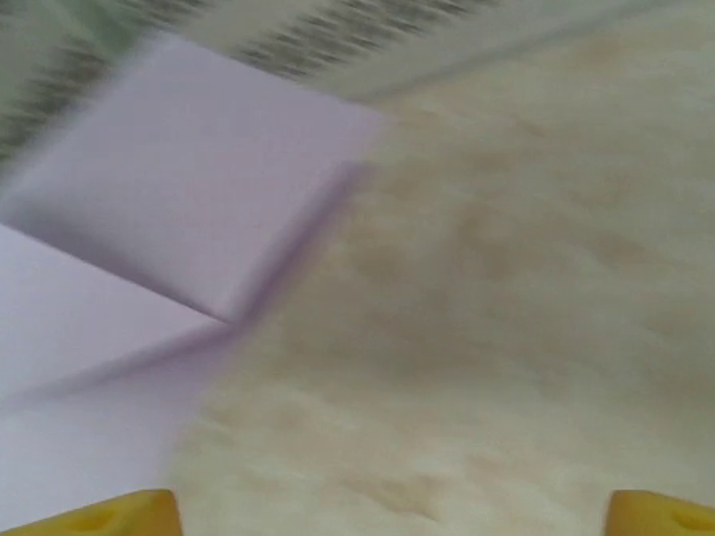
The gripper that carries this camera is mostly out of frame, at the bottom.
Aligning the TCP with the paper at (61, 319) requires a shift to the left.
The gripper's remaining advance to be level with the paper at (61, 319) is 8 cm.
